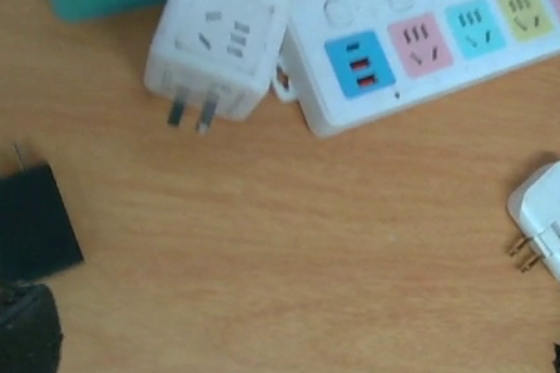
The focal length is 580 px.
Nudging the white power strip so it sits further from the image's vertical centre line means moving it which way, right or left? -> Right
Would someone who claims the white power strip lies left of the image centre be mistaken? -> Yes
